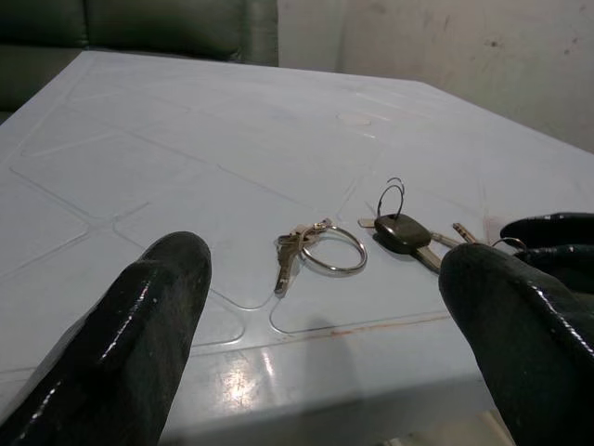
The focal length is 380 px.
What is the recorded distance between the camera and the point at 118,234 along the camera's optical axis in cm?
20.5

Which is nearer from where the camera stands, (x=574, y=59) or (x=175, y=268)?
(x=175, y=268)

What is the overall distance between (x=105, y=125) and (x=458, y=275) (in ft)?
1.182

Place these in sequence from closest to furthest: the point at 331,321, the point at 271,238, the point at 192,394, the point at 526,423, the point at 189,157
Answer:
the point at 526,423 < the point at 192,394 < the point at 331,321 < the point at 271,238 < the point at 189,157

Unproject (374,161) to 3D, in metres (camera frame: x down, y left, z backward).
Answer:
(-0.060, -0.071, -0.372)

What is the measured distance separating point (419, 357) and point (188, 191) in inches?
7.07

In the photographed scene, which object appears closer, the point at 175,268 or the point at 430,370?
the point at 175,268

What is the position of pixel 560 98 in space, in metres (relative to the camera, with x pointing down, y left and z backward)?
(-0.282, -0.587, -0.856)

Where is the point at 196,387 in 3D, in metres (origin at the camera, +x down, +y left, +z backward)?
(0.058, 0.037, -0.132)

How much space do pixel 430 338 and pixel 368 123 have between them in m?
0.379

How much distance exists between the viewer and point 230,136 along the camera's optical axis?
0.379 m

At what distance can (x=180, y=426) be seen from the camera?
0.120 metres

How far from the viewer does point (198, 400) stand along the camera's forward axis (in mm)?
128

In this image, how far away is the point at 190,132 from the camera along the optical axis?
374mm

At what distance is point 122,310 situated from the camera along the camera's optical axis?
2.53 inches

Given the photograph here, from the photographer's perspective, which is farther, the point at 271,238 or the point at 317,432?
the point at 271,238

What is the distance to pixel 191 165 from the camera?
0.988 ft

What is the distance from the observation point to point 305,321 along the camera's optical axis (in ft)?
0.555

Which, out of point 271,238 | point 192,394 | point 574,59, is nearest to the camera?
point 192,394

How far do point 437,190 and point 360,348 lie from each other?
20.5 centimetres

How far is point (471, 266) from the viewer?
0.089 m

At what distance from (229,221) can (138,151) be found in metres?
0.133

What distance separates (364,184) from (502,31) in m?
0.932
